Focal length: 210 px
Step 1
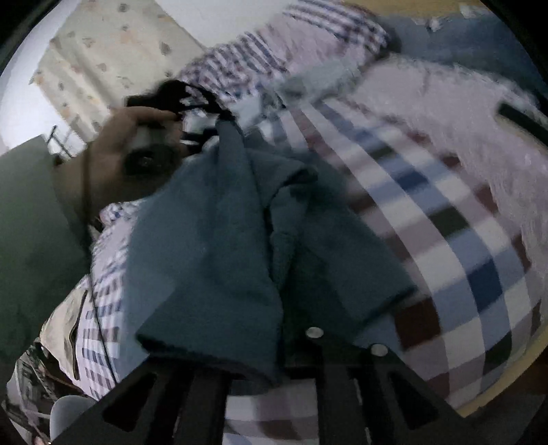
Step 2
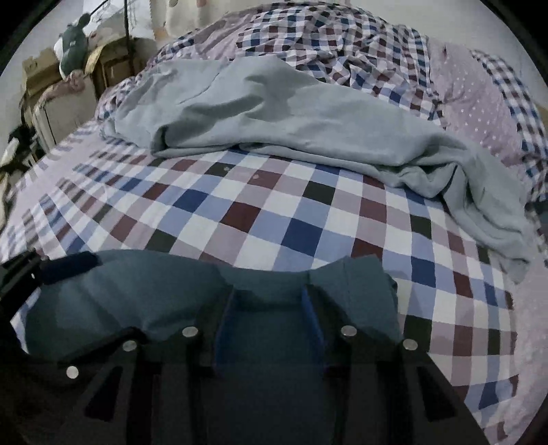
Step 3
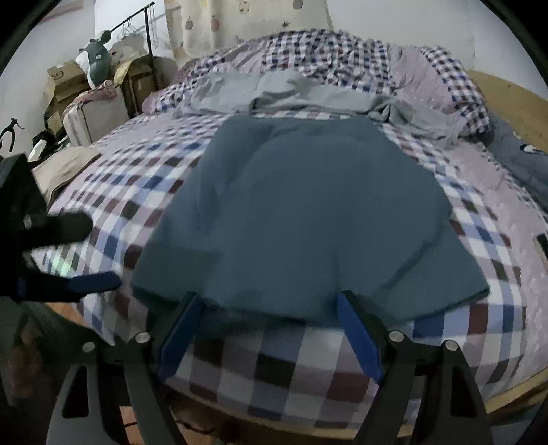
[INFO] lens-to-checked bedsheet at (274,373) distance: 11 cm
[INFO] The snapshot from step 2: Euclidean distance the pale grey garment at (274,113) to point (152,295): 26 cm
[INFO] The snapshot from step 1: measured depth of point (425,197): 12 cm
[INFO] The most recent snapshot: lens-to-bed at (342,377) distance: 10 cm
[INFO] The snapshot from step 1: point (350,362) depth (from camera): 7 cm
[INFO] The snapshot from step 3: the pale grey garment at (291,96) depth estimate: 47 cm
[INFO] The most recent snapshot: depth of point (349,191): 17 cm
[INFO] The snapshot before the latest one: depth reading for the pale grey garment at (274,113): 25 cm
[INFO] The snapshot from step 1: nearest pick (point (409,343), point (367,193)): Point (409,343)
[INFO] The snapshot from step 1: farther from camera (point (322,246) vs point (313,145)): Point (313,145)
